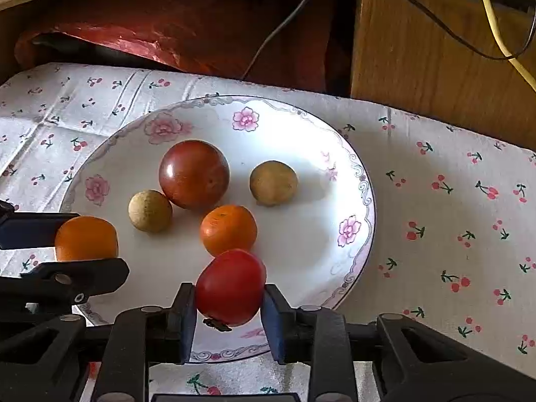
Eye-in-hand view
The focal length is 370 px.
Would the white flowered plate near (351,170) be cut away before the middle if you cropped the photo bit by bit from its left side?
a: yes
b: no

b

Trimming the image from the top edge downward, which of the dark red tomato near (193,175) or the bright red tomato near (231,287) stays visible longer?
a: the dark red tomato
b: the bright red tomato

b

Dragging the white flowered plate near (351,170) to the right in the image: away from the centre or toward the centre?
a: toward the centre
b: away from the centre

b

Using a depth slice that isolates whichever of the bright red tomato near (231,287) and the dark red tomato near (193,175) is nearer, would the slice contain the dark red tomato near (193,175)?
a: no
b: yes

a

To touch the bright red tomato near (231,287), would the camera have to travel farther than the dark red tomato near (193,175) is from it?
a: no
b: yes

a

